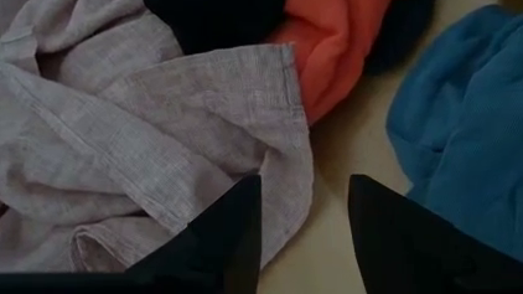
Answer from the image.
Direction to move the gripper sideways, away from the pink shirt at column 114, row 133: right.
If the blue sock at column 522, row 133 were picked up and set down at the pink shirt at column 114, row 133, it would have traveled across the image to the left.
